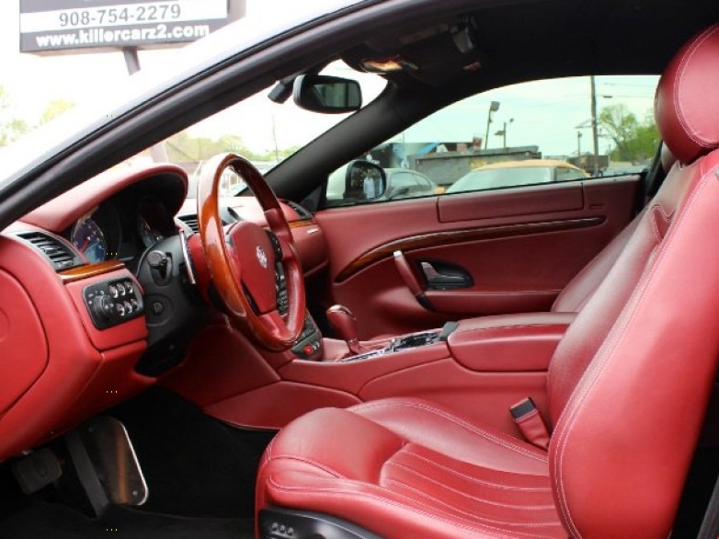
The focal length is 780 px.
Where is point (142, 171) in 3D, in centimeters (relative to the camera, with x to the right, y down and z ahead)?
(-54, -25, 199)

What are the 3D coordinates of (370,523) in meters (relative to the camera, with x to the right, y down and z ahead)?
(0.02, 0.47, 1.43)

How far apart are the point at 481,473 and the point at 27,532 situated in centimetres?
121

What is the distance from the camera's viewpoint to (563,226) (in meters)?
3.16

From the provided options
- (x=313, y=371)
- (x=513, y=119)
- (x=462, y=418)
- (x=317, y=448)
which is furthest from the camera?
(x=513, y=119)

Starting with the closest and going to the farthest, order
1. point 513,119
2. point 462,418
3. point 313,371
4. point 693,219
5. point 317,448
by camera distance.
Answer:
1. point 693,219
2. point 317,448
3. point 462,418
4. point 313,371
5. point 513,119

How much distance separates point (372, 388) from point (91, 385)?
2.82ft

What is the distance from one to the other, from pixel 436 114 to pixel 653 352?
2.09 metres

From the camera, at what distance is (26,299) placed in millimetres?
1560

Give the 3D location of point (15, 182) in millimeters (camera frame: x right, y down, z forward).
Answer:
(-580, -146, 1351)

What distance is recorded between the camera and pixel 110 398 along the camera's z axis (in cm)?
199

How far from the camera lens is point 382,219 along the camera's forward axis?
3.34 m

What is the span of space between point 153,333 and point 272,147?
1.40 metres

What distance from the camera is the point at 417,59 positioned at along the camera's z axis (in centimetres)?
271

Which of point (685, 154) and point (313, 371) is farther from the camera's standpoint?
point (313, 371)

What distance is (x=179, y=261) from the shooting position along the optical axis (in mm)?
2094

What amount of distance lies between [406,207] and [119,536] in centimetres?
176

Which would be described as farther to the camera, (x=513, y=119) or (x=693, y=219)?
(x=513, y=119)

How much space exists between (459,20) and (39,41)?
10.1m

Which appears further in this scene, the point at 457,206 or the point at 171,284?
the point at 457,206

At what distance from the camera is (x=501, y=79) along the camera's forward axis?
299 cm

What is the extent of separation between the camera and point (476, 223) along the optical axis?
3.24 meters

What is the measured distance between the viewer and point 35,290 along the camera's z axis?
62.0 inches
